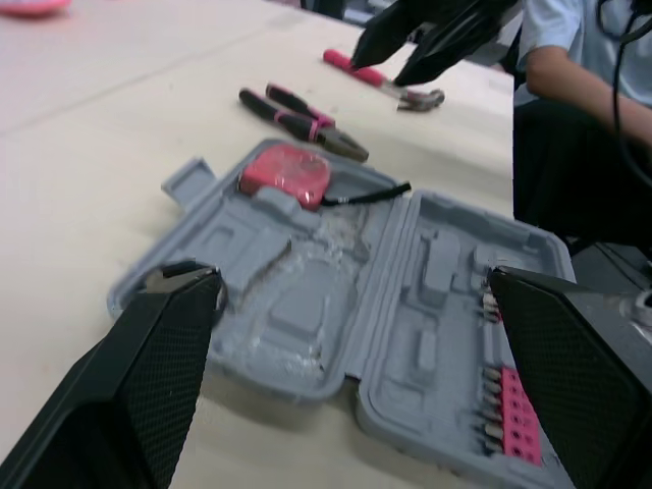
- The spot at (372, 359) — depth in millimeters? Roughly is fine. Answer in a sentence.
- Its depth is about 194 mm.
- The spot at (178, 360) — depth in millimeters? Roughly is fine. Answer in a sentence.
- Its depth is about 75 mm.
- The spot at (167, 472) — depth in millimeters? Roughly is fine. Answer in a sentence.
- Its depth is about 70 mm.
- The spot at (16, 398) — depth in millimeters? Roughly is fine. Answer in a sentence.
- Its depth is about 168 mm.
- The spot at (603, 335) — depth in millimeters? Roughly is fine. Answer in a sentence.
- Its depth is about 62 mm.
